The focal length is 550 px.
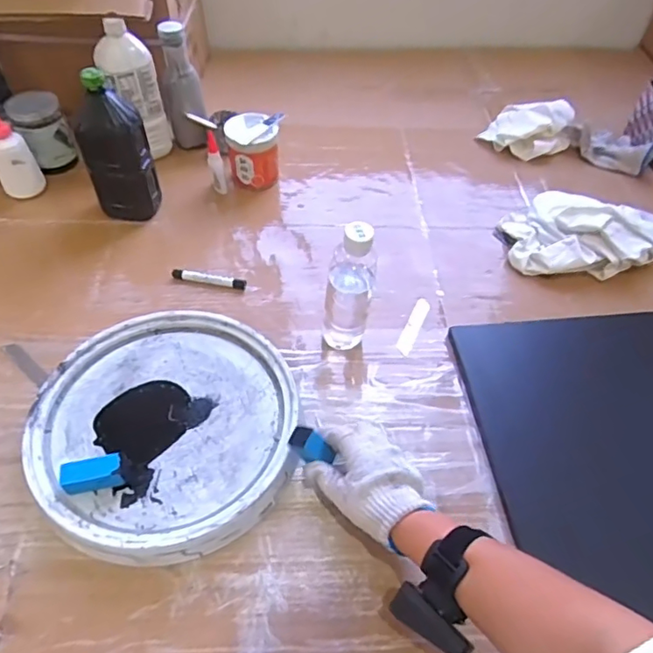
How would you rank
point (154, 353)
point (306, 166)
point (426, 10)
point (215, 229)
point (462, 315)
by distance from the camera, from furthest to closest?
point (426, 10) > point (306, 166) > point (215, 229) > point (462, 315) > point (154, 353)

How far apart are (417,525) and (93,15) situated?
852mm

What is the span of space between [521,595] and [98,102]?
2.516 feet

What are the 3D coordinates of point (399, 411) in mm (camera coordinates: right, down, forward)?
(89, 104, 673)

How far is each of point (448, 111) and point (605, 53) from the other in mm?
496

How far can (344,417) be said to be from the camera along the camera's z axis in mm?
664

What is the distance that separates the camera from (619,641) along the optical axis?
34.1cm

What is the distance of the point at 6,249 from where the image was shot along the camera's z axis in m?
0.888

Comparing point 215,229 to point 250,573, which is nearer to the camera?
point 250,573

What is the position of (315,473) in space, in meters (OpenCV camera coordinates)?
(-0.011, 0.151, 0.568)

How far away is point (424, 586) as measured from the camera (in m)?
0.472

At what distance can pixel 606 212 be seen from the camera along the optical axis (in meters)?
0.895

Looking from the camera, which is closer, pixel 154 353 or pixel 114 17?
pixel 154 353

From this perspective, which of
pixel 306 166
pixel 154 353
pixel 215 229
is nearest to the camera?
pixel 154 353

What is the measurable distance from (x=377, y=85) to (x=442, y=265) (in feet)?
2.158

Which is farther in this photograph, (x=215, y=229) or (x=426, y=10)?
(x=426, y=10)

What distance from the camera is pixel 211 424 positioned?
0.632m

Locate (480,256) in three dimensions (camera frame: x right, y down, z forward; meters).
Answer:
(0.249, -0.112, 0.892)

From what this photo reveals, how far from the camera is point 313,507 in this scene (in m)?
0.593

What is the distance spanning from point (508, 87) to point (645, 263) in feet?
2.254

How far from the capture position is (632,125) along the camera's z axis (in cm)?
112.8

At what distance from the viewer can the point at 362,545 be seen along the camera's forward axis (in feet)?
1.870

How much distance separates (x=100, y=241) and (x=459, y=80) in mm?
900
